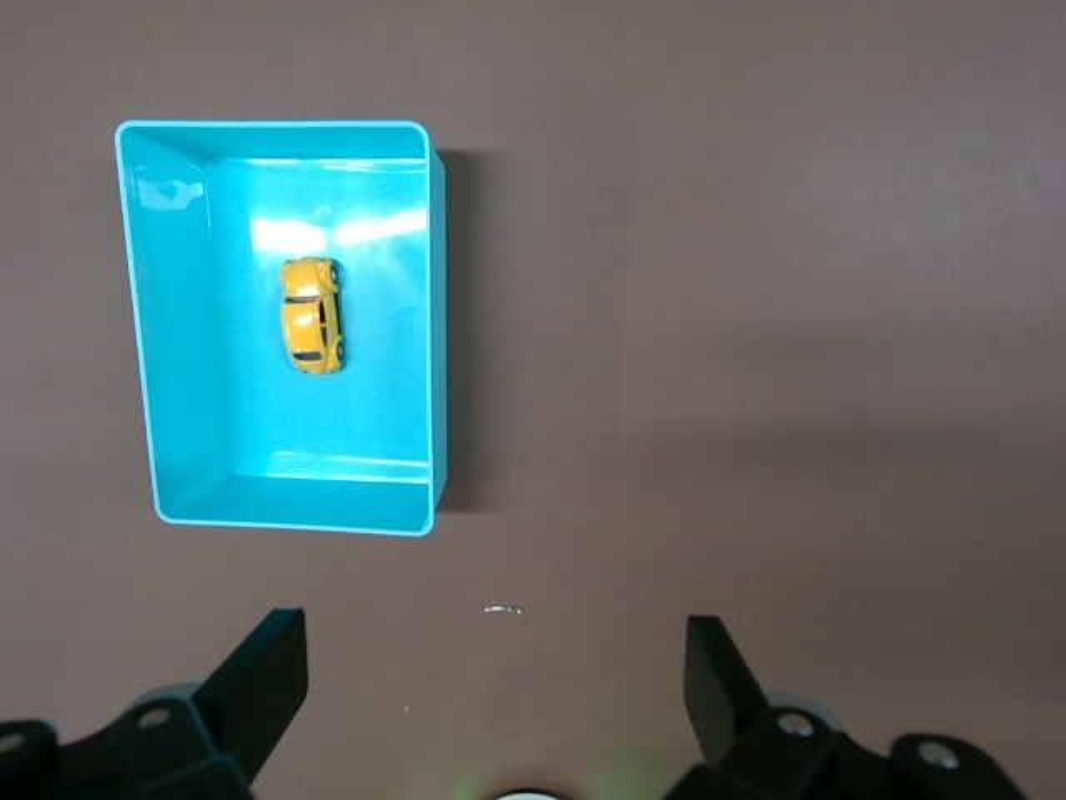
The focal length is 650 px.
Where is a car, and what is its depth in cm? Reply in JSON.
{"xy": [308, 279], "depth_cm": 57.1}
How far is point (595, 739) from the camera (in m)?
0.678
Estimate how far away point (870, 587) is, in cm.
62.4
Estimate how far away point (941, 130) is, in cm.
53.7
